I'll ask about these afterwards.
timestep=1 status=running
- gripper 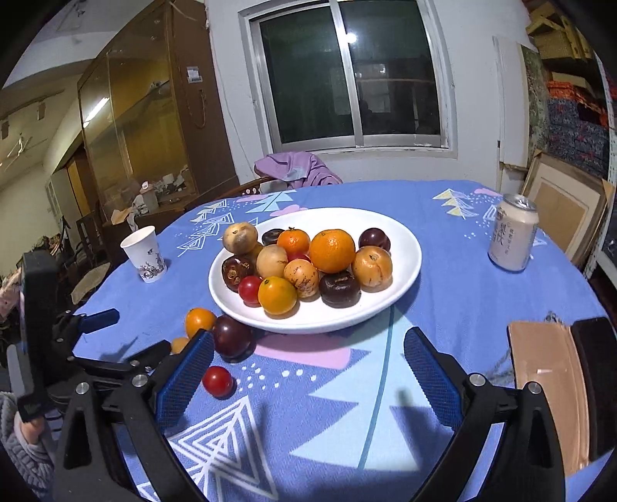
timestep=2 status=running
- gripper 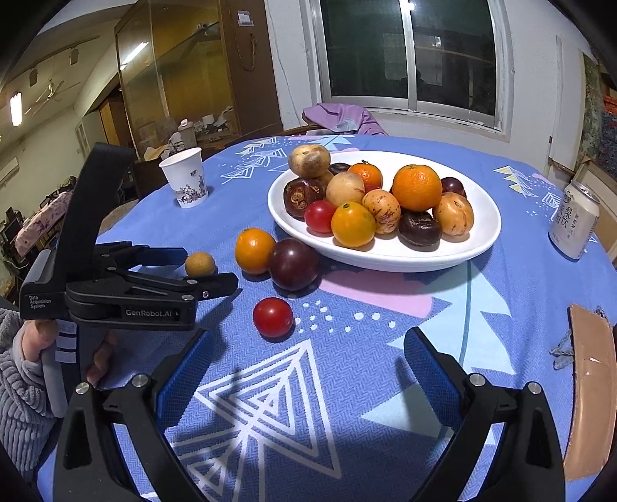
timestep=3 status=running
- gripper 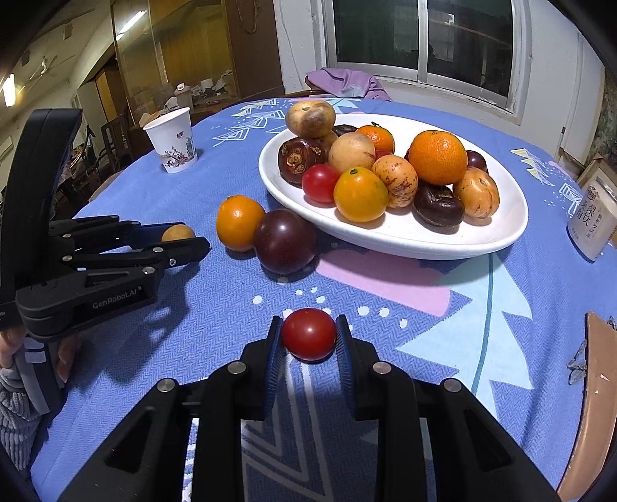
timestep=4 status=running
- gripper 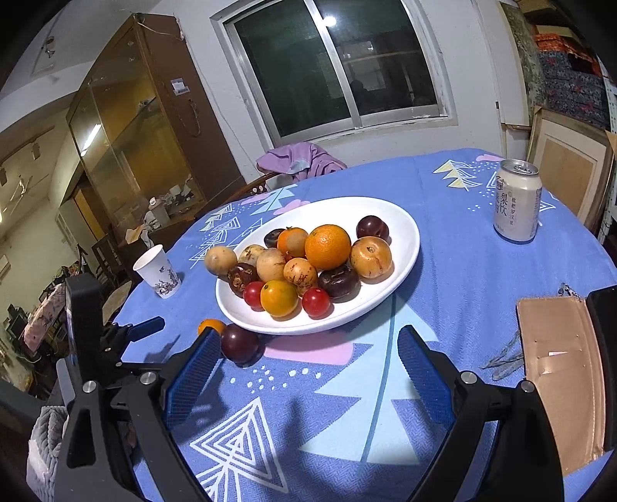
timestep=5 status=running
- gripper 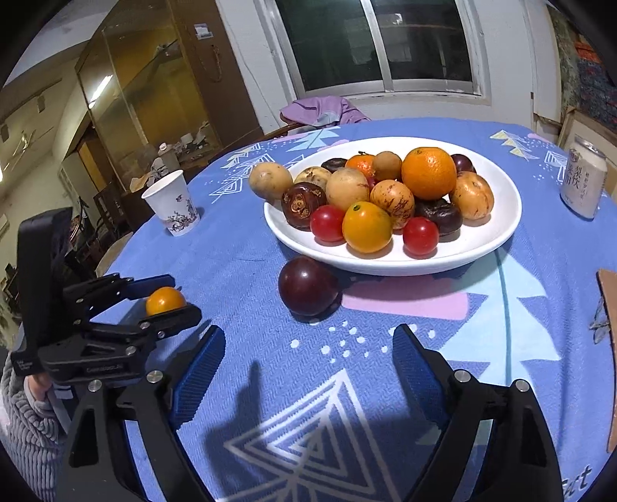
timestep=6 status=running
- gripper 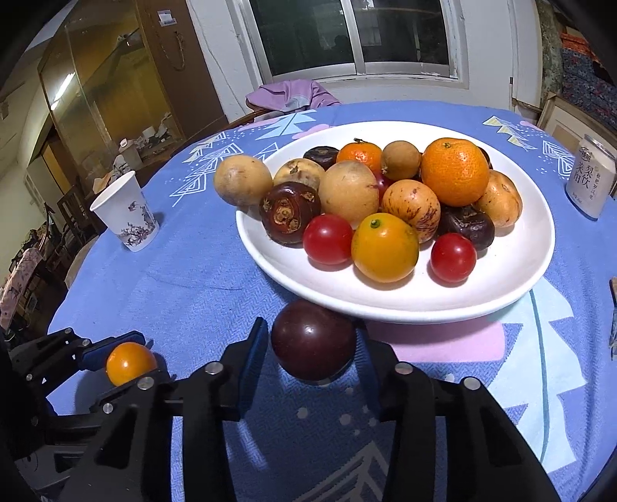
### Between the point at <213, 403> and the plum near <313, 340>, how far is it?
5.0 cm

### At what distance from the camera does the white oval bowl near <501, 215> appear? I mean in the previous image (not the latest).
15.4 cm

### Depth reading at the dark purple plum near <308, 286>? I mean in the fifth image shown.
14.5 cm

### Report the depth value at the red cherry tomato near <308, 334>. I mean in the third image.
10.5 cm

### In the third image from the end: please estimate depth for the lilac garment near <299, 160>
106.7 cm

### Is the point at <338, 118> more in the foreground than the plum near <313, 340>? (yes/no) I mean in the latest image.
no

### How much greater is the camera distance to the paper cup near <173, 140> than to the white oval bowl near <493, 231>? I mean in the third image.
10.3 cm

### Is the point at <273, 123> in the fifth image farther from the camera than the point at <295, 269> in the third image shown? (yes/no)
yes

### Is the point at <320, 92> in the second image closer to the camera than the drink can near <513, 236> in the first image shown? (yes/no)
no

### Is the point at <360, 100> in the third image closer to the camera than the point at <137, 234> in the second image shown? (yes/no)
no

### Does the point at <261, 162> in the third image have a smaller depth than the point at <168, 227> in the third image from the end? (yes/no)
yes

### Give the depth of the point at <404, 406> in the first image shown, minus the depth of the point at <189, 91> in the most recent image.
-69.2 cm

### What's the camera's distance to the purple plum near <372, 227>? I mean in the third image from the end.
26.8 cm

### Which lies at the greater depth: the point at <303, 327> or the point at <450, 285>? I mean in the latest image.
the point at <450, 285>

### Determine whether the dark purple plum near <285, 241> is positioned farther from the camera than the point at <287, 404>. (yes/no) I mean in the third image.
yes

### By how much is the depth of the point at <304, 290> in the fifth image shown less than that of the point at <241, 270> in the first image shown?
12.0 cm

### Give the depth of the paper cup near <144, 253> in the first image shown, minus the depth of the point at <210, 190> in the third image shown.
9.3 cm

